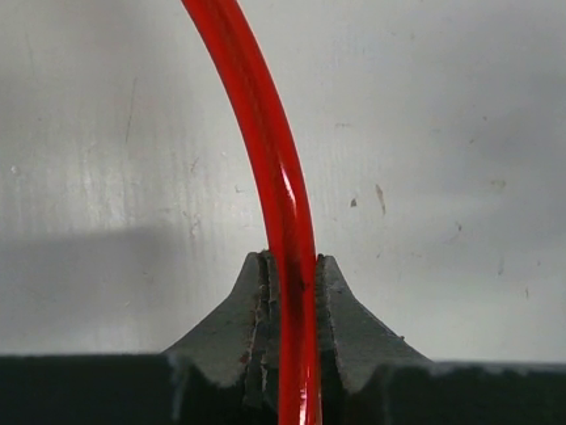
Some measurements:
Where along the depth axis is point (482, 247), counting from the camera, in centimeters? 28.4
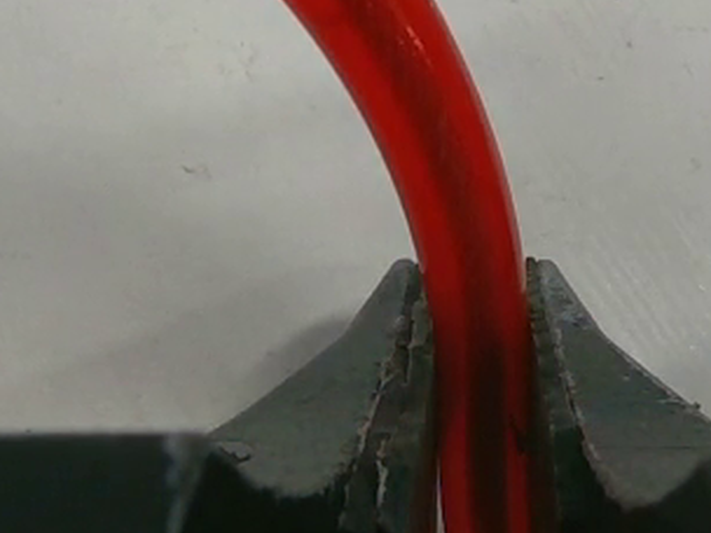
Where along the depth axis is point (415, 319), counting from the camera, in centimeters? 11.5
